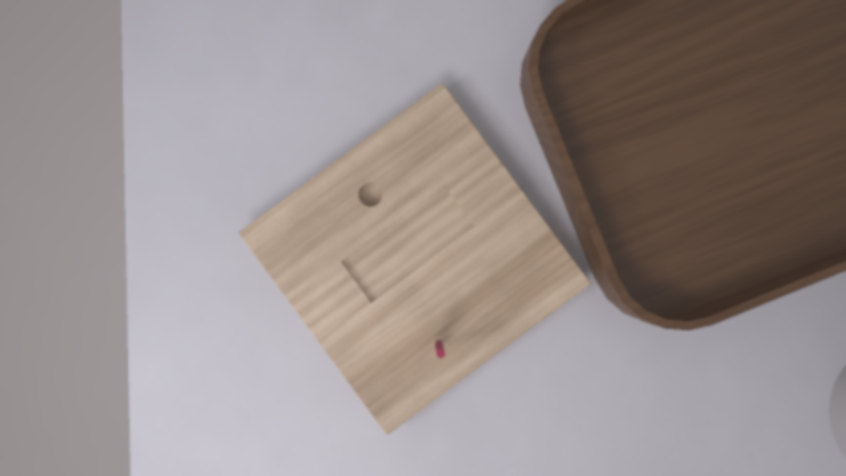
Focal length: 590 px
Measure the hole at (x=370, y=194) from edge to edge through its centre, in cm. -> 1.3 cm.
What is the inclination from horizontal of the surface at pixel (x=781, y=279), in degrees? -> 87 deg.
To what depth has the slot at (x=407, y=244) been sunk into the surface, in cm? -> 0.3 cm.
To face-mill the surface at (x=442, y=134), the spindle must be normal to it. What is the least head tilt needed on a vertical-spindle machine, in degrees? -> 0 deg.
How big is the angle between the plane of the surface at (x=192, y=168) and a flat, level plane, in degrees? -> 0 deg.
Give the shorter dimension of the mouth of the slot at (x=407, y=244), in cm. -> 2.8 cm.
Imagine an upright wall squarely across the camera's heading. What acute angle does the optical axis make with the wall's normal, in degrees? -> 89 deg.
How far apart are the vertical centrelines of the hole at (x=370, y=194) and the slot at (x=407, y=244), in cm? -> 3.4 cm.
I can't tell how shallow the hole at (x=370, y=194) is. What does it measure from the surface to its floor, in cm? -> 0.7 cm.
